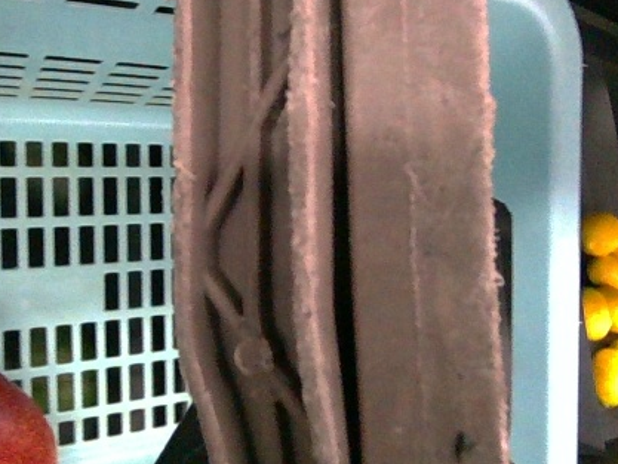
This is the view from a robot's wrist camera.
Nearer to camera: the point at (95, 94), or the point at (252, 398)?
the point at (252, 398)
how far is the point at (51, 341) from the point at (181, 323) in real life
25.4 centimeters
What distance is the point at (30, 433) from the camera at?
24.9 centimeters
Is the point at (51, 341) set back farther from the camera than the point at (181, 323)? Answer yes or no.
yes
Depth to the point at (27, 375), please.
28.6 centimeters
